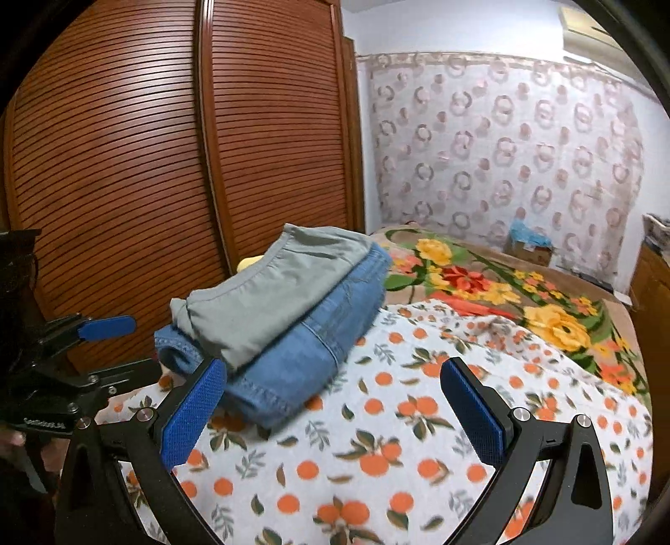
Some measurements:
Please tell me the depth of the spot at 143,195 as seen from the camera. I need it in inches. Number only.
25.5
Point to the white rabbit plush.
no white rabbit plush in this image
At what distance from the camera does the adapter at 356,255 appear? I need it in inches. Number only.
no adapter visible
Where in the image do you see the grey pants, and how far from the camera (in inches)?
268,293, 12.3 in
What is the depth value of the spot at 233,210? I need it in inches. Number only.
34.8
